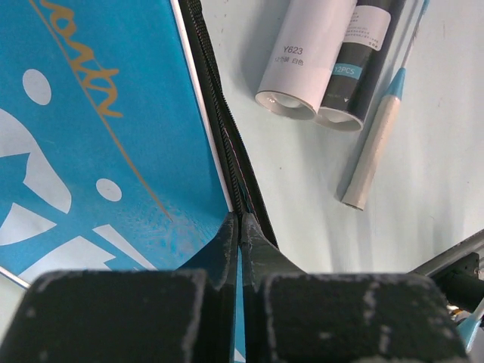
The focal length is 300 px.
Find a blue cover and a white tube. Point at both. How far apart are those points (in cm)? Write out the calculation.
Blue cover: at (110, 183), depth ≈ 18.0 cm
White tube: at (313, 29), depth ≈ 27.9 cm
Difference in the image plane ≈ 20.7 cm
Depth difference = 27.9 − 18.0 = 9.9 cm
Total distance = √(difference in the image plane² + depth difference²) = √(20.7² + 9.9²) = 22.9 cm
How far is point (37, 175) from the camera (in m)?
0.19
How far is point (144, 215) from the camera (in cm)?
17.8
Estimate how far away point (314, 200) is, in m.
0.38
